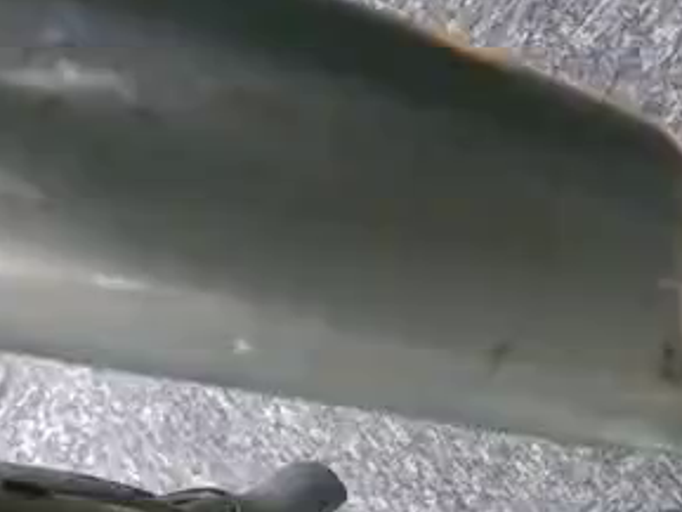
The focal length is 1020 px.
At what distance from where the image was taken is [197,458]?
40.83 inches

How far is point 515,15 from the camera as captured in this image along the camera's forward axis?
2.272 feet

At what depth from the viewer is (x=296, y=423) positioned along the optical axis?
945 mm

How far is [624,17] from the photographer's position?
2.115 feet
